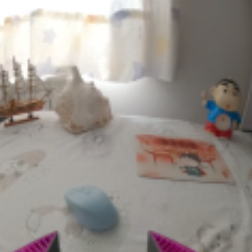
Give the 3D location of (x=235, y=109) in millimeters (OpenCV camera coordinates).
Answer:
(382, -74, 566)

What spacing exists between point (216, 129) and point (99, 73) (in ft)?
1.734

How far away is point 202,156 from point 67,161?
0.362m

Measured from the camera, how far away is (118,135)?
555mm

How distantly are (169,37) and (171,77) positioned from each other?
18.6 cm

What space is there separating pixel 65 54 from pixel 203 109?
74.6 cm

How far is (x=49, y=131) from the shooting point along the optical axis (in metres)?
0.541

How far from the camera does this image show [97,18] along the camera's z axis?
688mm

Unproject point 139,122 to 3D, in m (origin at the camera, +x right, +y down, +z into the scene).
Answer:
(0.049, -0.013, 0.659)

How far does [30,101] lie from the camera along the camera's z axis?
58.1 cm

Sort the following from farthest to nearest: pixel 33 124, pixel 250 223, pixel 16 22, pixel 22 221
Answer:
pixel 16 22 > pixel 33 124 > pixel 250 223 > pixel 22 221

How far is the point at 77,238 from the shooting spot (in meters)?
0.235

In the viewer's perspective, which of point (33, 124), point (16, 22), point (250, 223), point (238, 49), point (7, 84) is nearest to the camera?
point (250, 223)

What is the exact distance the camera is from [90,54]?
76.1 centimetres

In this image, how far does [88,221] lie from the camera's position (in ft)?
0.832

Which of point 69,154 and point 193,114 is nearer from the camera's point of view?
point 69,154

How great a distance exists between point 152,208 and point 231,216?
0.172 metres

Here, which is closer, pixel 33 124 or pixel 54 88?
pixel 33 124

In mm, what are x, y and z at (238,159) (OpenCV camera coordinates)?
(362, 85, 513)

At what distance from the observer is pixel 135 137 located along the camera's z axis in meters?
0.555

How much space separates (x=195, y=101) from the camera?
36.13 inches

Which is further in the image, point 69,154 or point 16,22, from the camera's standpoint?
point 16,22

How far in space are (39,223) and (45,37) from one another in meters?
0.779
